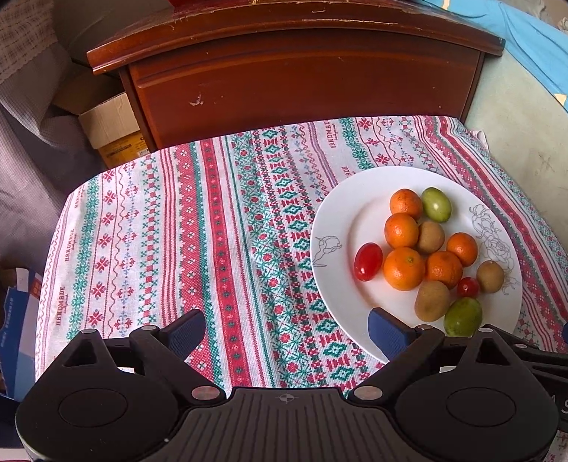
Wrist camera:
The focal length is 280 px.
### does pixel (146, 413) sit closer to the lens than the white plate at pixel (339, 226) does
yes

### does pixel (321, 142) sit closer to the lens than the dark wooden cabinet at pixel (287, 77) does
no

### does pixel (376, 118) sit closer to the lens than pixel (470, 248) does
no

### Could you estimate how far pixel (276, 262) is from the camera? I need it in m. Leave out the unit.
0.219

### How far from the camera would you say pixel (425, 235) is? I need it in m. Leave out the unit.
0.205

